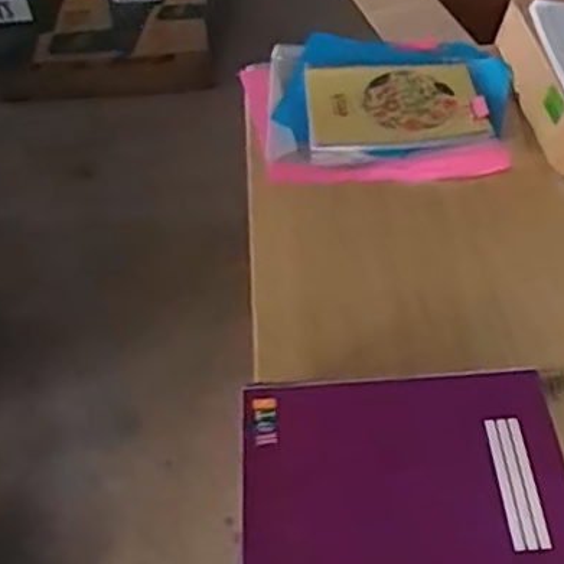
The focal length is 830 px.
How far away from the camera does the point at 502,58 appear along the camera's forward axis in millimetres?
1139

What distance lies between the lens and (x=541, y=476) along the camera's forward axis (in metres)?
0.636

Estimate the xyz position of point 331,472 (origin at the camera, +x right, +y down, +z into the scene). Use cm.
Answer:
(3.9, 15.1, 65.9)

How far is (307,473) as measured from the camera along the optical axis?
2.167 ft

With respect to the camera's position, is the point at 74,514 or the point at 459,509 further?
the point at 74,514

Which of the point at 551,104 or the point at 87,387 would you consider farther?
the point at 87,387

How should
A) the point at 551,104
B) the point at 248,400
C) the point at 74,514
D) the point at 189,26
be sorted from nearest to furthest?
the point at 248,400 → the point at 551,104 → the point at 74,514 → the point at 189,26

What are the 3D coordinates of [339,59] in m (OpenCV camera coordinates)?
(0.083, -0.318, 1.185)

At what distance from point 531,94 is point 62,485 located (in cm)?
137.1

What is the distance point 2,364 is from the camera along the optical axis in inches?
83.37

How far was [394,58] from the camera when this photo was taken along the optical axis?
1186mm

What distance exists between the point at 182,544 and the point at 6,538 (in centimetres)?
39.4

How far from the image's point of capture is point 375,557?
600 millimetres

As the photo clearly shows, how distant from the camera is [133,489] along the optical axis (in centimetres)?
188.6

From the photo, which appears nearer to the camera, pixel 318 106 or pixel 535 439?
pixel 535 439

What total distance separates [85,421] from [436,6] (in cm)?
125.4

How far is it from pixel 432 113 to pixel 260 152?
227mm

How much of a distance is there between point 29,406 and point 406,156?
138.3cm

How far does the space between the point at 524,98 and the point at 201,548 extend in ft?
3.942

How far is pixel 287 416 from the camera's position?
0.693m

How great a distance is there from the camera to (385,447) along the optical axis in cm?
66.8

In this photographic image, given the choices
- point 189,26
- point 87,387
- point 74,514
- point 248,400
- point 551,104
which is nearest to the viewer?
point 248,400

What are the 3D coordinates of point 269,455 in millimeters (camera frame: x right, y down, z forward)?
(-10, 140, 674)
